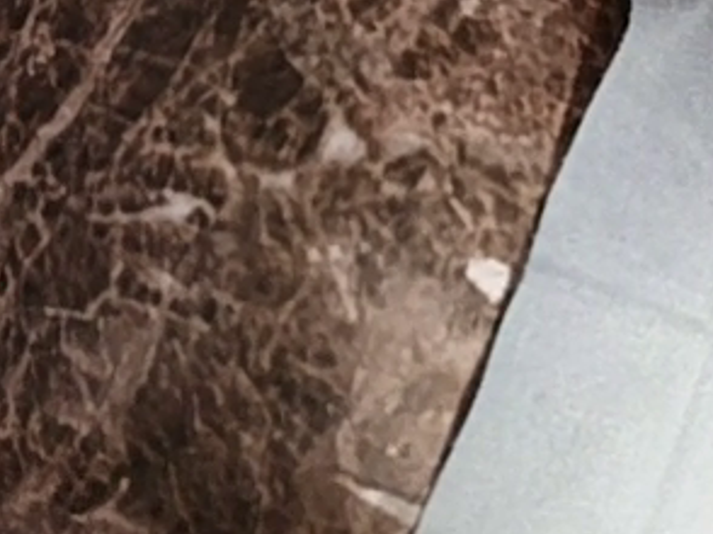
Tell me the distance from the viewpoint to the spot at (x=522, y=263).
approx. 0.10 meters
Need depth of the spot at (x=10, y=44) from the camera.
approx. 0.09 meters
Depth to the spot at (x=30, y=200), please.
approx. 0.09 meters
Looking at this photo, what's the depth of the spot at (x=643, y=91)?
approx. 0.11 meters
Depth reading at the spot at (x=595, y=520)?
approx. 0.11 meters
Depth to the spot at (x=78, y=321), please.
approx. 0.10 meters
